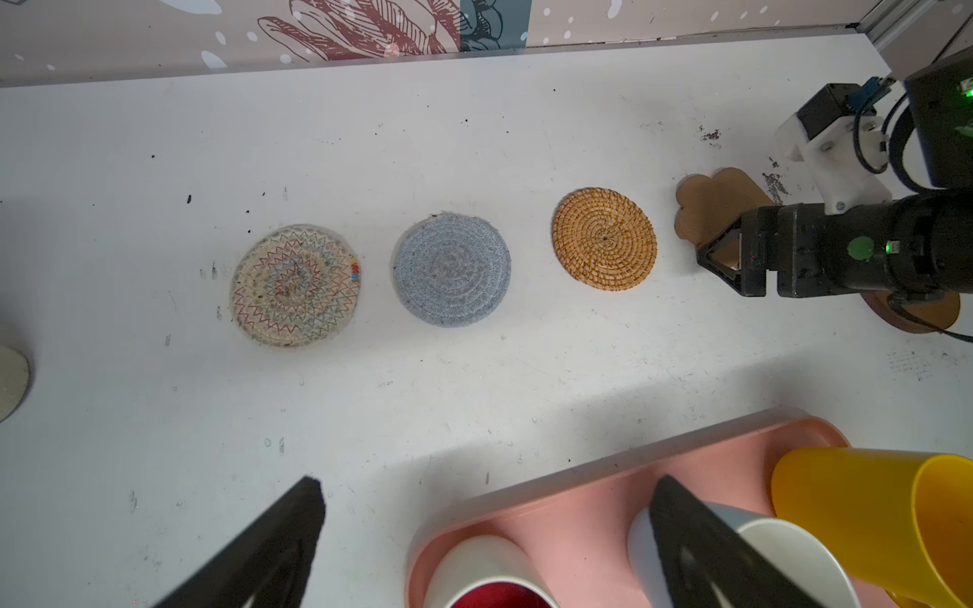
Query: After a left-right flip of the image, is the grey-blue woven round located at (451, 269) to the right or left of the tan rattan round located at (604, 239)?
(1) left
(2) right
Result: 2
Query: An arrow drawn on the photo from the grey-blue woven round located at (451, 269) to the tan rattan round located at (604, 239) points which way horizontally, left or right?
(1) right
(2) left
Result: 1
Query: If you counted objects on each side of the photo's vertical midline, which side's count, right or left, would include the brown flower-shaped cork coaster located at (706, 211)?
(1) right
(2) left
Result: 1
